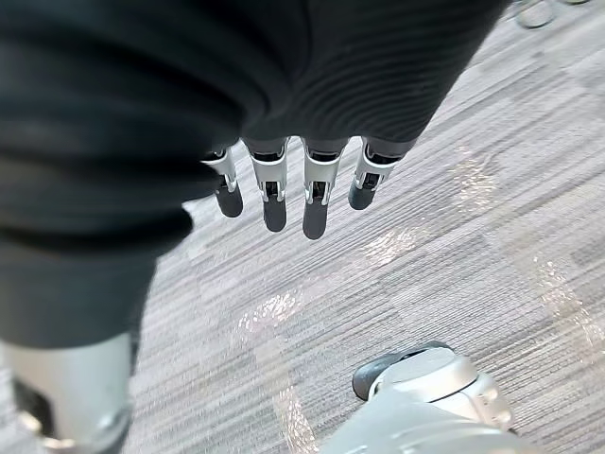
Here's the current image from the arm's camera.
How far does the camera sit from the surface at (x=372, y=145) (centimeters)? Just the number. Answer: 11.0
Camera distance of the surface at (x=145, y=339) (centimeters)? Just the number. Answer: 70.9
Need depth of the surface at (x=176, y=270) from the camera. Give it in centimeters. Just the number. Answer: 72.6
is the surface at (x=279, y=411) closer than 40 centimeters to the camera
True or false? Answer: False.
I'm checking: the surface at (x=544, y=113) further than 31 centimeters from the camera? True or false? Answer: True.
